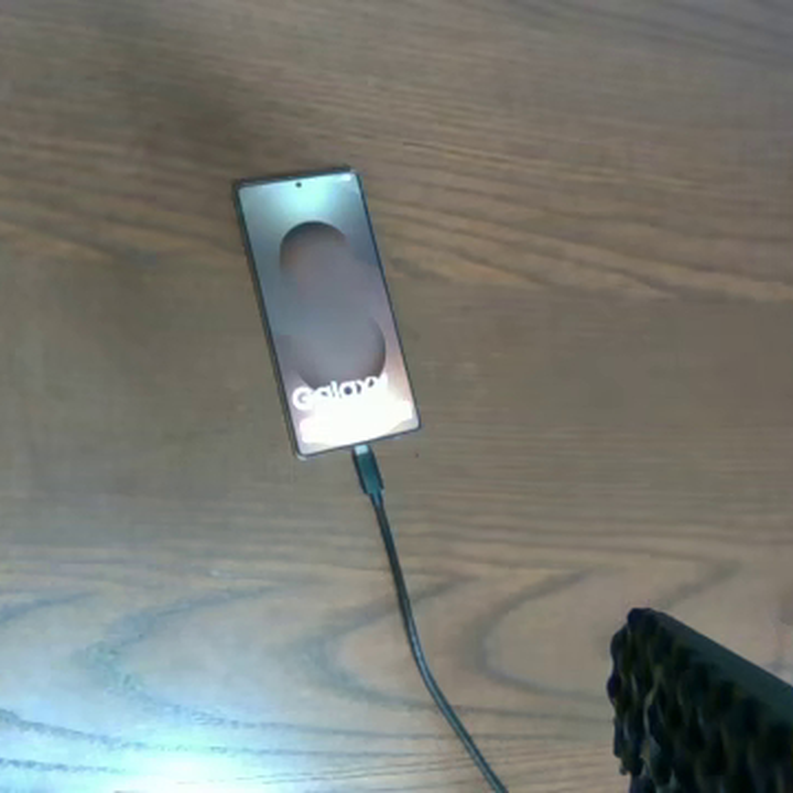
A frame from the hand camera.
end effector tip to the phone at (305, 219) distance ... 35.6 cm
